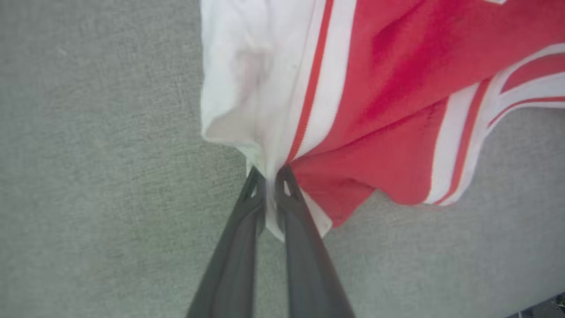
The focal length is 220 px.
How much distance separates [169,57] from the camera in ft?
0.36

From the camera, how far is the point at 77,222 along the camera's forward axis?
0.11m

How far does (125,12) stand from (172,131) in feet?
0.23

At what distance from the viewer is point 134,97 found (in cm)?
11.1

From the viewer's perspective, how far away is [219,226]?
112 mm

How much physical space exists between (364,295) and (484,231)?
7.5 centimetres

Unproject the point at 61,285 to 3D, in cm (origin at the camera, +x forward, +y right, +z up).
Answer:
(11.5, -12.5, -7.6)

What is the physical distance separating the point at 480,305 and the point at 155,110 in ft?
0.70

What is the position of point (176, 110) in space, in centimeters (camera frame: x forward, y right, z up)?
(11.0, -5.3, 2.2)

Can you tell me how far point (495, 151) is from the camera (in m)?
0.11

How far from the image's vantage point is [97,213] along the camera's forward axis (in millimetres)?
113

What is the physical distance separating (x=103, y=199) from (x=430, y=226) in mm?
175

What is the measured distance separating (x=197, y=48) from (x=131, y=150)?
0.06 m

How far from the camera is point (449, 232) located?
0.11m

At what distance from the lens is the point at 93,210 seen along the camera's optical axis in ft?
0.37

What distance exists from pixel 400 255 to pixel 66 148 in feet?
0.62

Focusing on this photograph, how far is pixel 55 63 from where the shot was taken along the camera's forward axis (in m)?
0.11

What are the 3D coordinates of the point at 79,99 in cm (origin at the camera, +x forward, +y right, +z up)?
(11.3, -10.8, 2.9)
